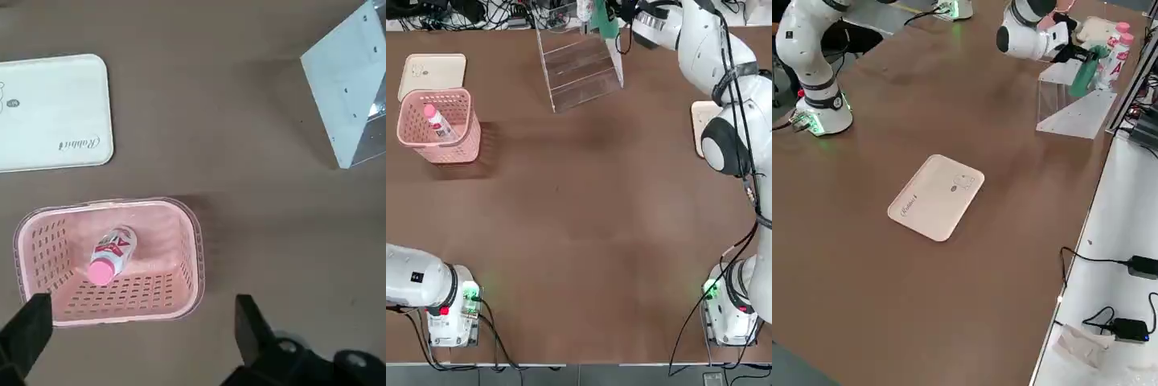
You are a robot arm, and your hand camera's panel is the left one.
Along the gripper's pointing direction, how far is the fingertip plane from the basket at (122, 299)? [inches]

15.6 in or so.

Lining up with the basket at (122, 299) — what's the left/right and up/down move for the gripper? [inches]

Roughly 2.9 in left and 7.4 in down.

